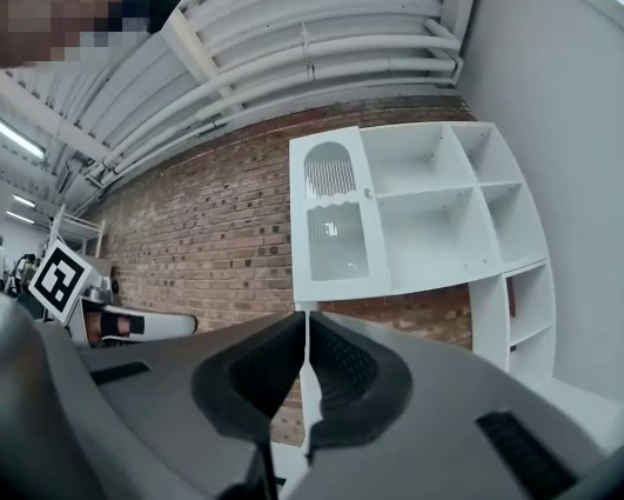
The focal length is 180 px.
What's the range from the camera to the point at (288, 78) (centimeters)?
Around 80.5 centimeters.
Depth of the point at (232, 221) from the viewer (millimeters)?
Around 1042 millimeters.
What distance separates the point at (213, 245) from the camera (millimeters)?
Around 1045 millimeters.
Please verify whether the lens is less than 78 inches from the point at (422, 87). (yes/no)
Yes.
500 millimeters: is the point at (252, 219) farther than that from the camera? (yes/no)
Yes.
